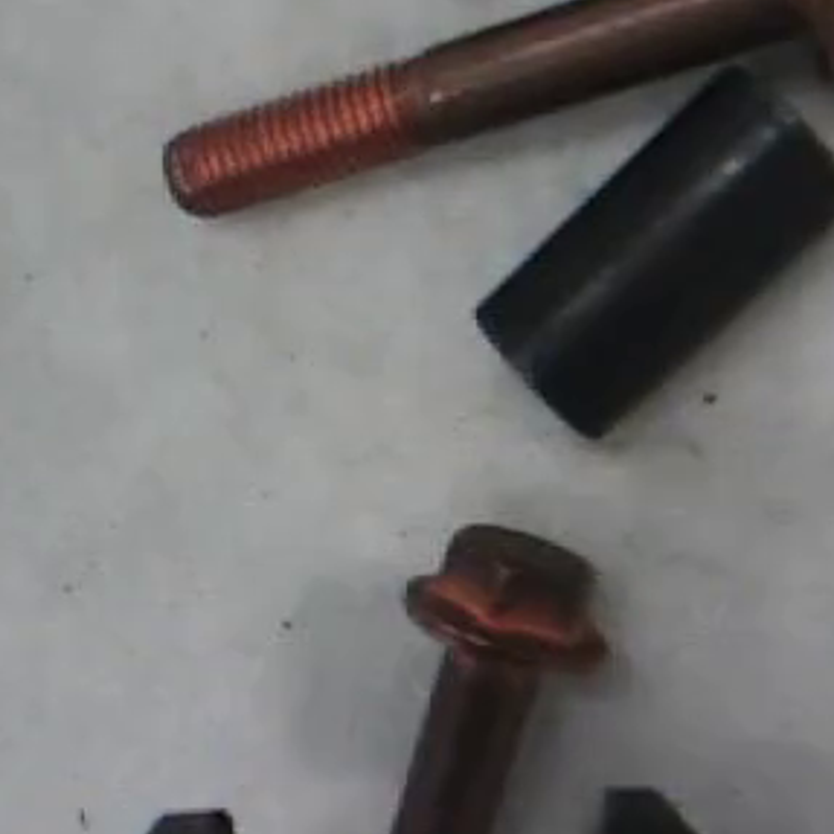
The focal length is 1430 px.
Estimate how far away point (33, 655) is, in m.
0.158
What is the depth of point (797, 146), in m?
0.125
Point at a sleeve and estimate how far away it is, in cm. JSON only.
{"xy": [661, 254], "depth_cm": 12.9}
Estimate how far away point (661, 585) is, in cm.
14.6
